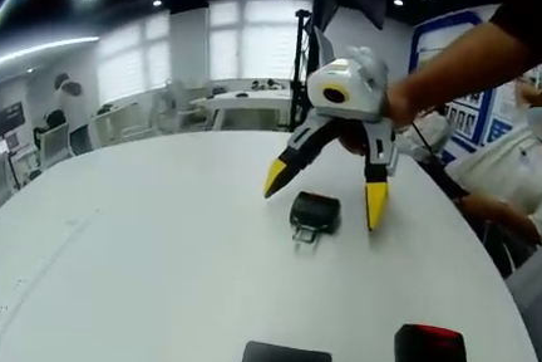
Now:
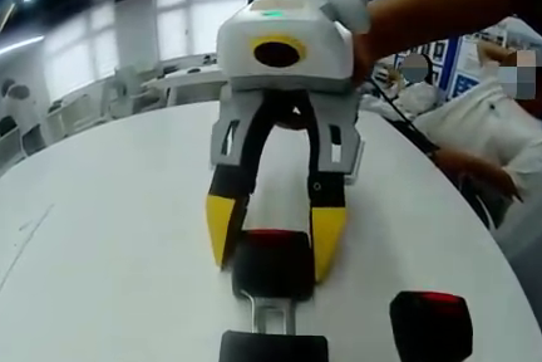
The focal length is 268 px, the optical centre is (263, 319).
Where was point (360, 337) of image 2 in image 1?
[365, 359]
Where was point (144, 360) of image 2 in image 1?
[174, 353]
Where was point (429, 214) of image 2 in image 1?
[446, 257]
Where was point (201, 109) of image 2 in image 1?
[249, 137]
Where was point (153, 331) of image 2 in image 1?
[185, 330]
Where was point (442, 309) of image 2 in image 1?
[439, 343]
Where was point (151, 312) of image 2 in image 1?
[185, 314]
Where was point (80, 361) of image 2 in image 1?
[115, 346]
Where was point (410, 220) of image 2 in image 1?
[427, 261]
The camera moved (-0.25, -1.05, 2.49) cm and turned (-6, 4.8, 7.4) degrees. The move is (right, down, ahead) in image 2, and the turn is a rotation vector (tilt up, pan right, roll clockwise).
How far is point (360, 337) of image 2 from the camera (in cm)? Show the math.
Same point in image 1: (365, 359)
Lens distortion: too large to triangulate
Estimated depth ≈ 16.0 cm
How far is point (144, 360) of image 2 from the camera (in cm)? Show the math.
Same point in image 1: (174, 353)
Lens distortion: too large to triangulate
Estimated depth ≈ 15.0 cm
